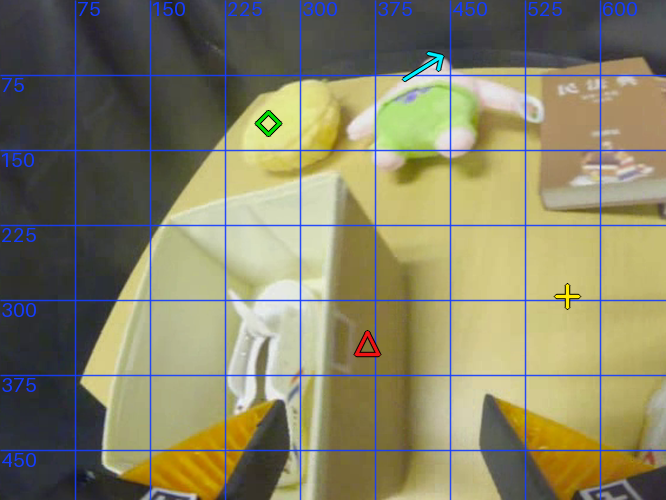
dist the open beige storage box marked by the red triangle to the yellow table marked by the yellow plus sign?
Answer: 0.206m
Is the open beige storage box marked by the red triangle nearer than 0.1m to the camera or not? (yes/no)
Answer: No
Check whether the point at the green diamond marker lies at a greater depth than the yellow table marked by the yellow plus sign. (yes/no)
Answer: Yes
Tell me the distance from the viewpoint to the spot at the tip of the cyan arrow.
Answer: 0.740m
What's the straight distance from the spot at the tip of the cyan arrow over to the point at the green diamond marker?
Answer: 0.473m
